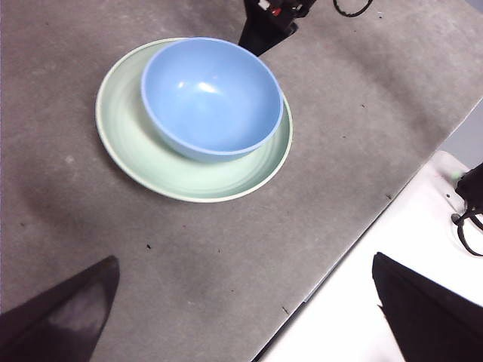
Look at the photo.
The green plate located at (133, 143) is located 298 mm from the end effector's fingertips.
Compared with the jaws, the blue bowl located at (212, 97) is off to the left.
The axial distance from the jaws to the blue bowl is 338 mm.
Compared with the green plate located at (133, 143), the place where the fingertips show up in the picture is lower.
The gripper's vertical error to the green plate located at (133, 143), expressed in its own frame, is 24 mm down.
